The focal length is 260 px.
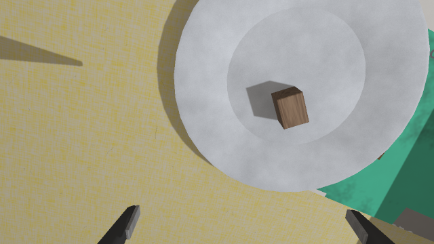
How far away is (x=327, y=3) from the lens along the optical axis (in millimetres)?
265

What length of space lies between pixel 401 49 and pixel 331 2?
0.089m

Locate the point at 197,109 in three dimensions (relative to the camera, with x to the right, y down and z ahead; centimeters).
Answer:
(-2.1, -1.4, 29.2)

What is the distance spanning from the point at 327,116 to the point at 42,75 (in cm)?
32.8

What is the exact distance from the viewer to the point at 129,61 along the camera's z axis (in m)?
0.291

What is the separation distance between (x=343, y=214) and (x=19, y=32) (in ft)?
1.473

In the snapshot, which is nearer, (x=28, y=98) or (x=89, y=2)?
(x=89, y=2)

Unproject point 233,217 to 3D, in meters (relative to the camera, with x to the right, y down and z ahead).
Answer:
(0.023, 0.131, 0.361)

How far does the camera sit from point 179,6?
0.272 meters

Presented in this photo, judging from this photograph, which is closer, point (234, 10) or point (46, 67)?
point (234, 10)

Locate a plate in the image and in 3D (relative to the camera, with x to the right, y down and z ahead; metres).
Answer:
(311, 53), at (0.102, -0.074, 0.282)

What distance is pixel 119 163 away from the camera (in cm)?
33.3

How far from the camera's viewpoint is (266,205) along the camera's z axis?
35.5 centimetres

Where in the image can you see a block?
(290, 107)

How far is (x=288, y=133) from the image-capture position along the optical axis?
0.314 metres

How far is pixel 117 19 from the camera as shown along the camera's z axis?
0.276m

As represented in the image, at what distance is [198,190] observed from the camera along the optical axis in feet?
1.138

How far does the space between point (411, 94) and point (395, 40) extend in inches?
2.46

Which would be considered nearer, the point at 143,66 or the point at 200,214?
the point at 143,66
